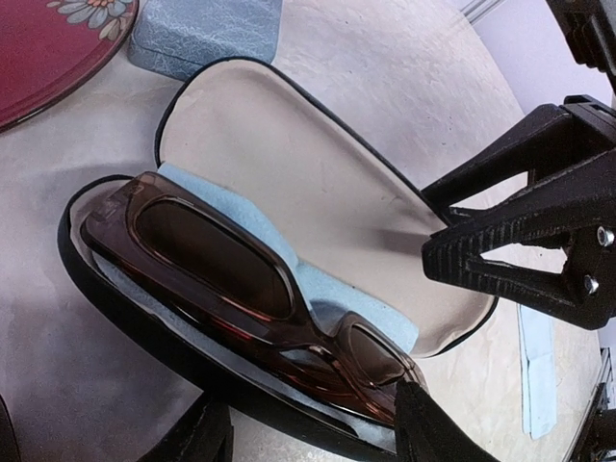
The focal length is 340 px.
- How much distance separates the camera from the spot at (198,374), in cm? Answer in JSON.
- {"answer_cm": 7}
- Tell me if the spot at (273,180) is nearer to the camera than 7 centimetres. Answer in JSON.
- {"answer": false}
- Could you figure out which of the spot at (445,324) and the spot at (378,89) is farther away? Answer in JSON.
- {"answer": "spot at (378,89)"}
